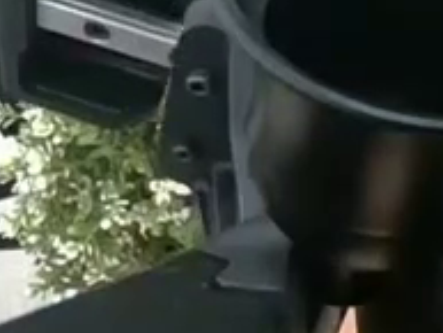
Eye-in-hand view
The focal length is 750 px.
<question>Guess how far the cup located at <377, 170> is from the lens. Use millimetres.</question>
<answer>~68 mm</answer>
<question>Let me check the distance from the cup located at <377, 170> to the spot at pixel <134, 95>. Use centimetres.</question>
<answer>~13.0 cm</answer>
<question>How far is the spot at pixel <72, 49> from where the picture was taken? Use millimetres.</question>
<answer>~184 mm</answer>
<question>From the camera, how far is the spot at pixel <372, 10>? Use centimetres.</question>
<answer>~8.8 cm</answer>
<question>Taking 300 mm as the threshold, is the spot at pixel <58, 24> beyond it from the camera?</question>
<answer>nope</answer>
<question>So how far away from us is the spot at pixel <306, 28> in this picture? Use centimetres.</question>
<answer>~8.8 cm</answer>
